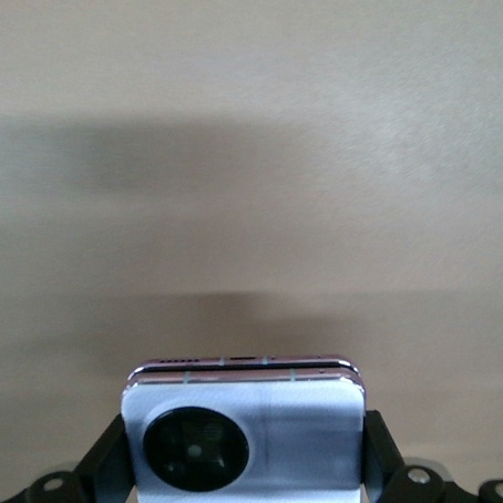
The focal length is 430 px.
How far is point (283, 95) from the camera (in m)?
0.187
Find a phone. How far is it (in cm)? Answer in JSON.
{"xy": [246, 445], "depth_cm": 13.1}
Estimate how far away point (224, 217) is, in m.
0.201
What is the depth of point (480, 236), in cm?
20.5
